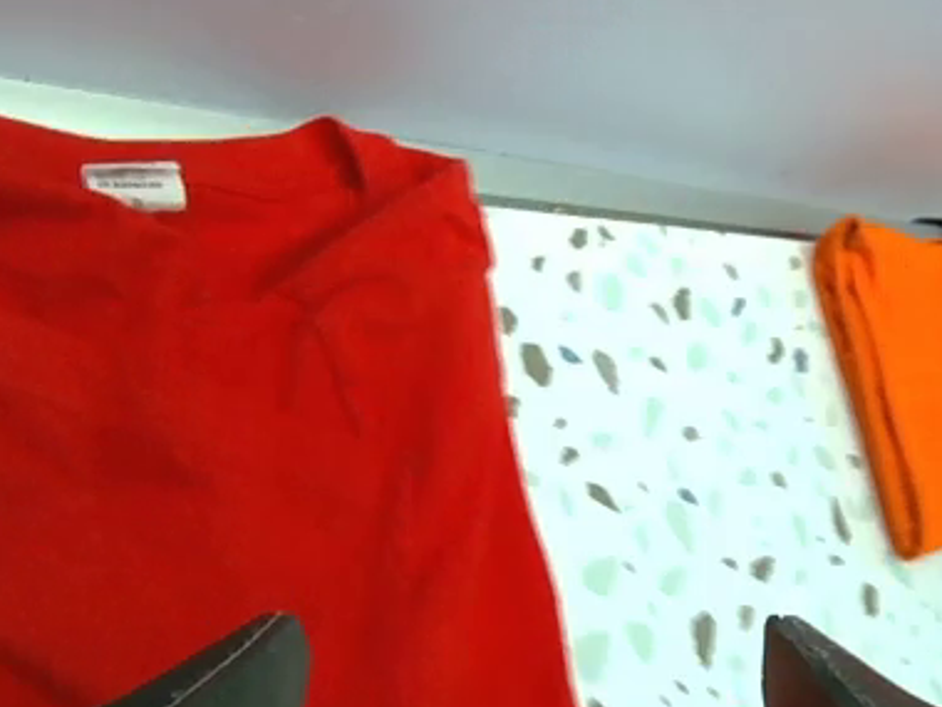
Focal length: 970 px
Scanning sideways across the image, starting from which edge, right or left, would the red cloth at pixel (90, 430) turn up later?
right
To retreat from the red cloth at pixel (90, 430), should a gripper at the image's centre head left or right in the picture?
right
